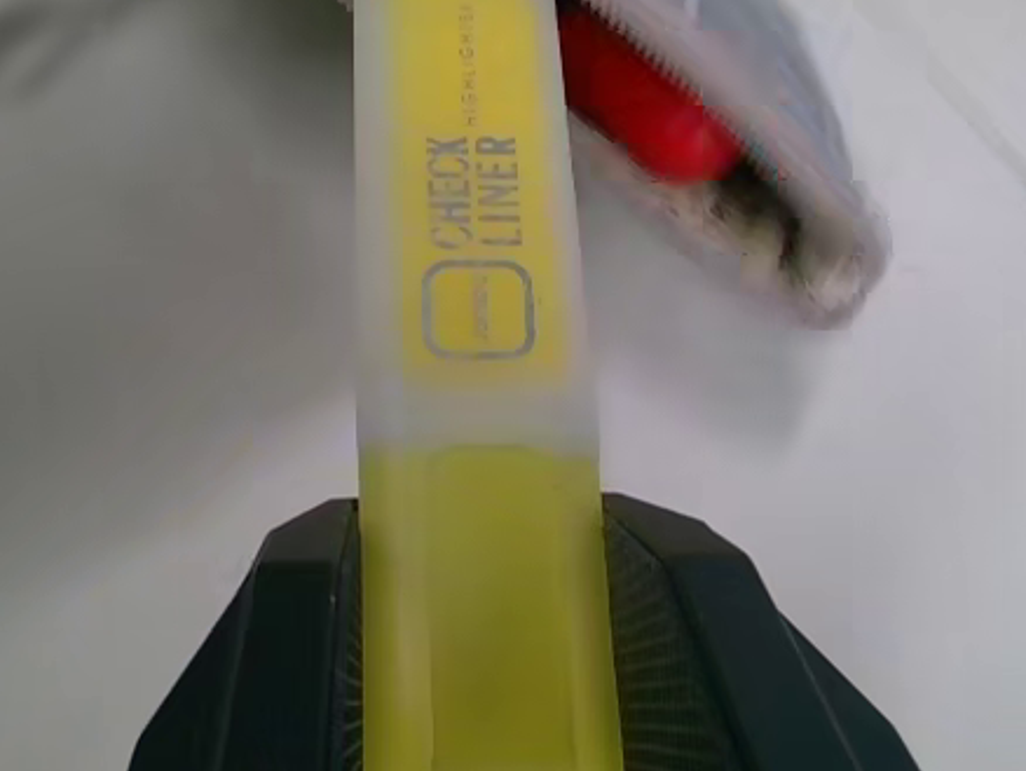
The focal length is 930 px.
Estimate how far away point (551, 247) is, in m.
0.101
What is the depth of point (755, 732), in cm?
6.1
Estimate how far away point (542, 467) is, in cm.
9.1
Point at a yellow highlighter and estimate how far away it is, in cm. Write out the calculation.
Position in the image: (474, 233)
Endpoints: (360, 351), (583, 348)
Apparent size = sqrt((583 - 360)^2 + (351 - 348)^2) = 223 px
Actual size ≈ 2.3 cm
Depth = focal length * actual size / apparent size = 930 * 2.3 / 223 = 9.6 cm
